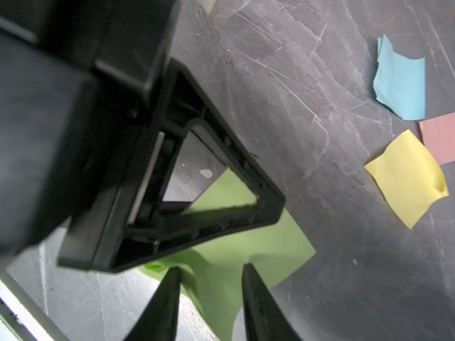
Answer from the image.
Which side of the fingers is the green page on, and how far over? 3.8 cm to the right.
